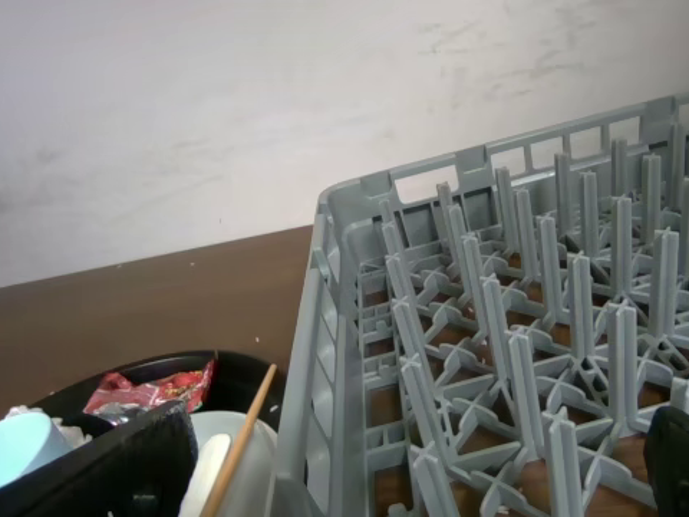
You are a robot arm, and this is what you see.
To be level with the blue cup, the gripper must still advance 11.4 cm.
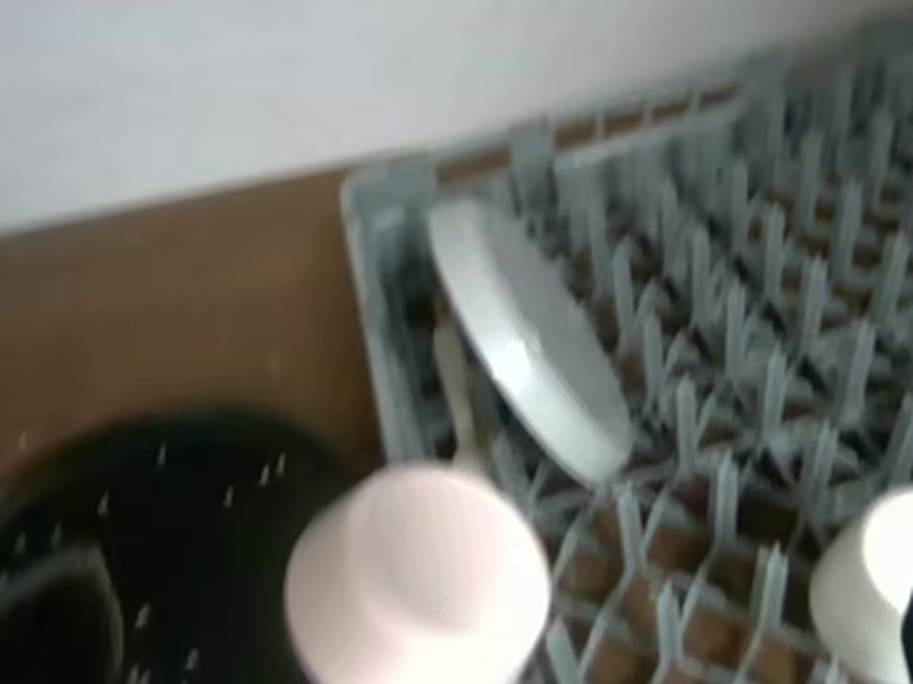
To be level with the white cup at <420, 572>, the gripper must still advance 17.9 cm.
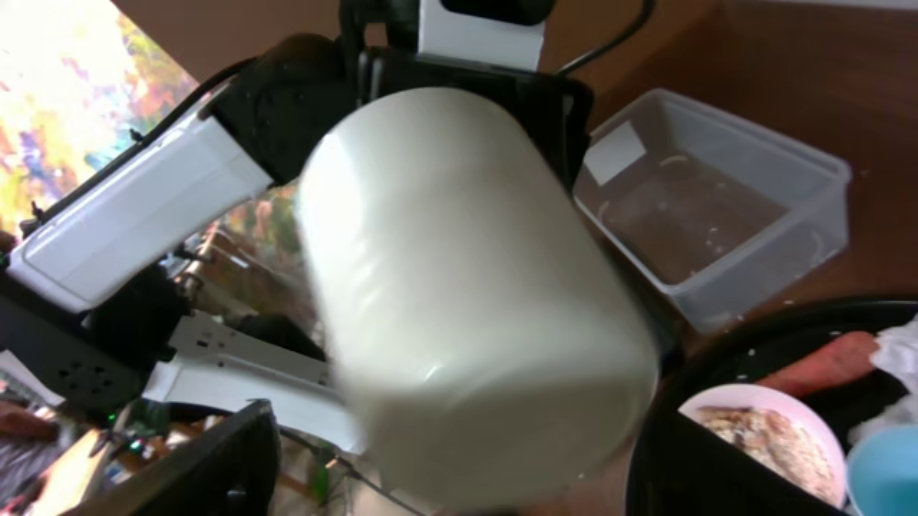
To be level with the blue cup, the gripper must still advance 13.1 cm.
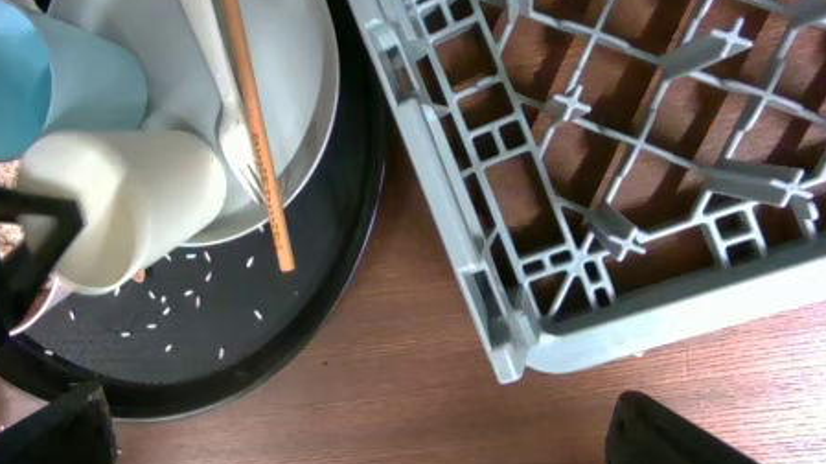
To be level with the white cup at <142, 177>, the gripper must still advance 18.5 cm.
